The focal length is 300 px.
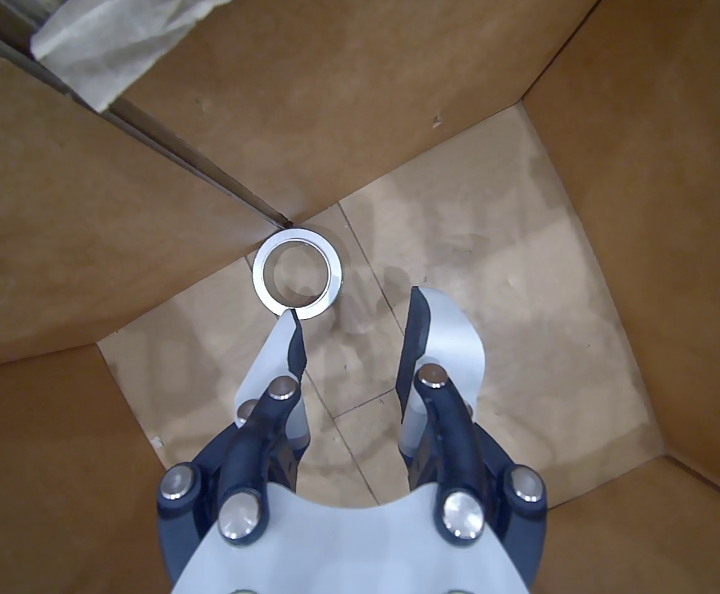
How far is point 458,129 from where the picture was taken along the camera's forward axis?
6.13 inches

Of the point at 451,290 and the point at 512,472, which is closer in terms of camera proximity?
the point at 512,472

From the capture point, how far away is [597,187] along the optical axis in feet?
0.446

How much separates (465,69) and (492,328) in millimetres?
125

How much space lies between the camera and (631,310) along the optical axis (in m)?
0.150

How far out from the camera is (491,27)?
8.7 centimetres

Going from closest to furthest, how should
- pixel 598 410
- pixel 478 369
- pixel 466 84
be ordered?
pixel 478 369 < pixel 466 84 < pixel 598 410

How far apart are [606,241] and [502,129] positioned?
0.260 feet

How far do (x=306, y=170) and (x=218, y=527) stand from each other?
113 mm

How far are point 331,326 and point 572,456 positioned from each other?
160 mm

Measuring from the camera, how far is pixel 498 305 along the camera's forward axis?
166 mm

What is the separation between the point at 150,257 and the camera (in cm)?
12.1

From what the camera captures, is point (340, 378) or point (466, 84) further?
point (340, 378)

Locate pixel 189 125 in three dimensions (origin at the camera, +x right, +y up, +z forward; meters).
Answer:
(-0.041, 0.040, 0.071)

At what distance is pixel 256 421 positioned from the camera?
0.077m

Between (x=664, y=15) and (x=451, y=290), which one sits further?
(x=451, y=290)

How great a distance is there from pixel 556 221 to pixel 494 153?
50mm

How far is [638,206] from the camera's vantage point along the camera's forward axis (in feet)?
0.387

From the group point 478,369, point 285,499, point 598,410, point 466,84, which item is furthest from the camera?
point 598,410

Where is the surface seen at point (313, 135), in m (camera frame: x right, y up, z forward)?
(-0.016, 0.052, 0.100)

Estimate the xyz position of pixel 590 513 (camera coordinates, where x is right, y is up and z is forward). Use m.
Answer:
(0.132, -0.124, 0.161)

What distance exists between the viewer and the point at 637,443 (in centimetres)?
16.7

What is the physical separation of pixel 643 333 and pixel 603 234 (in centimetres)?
5.7
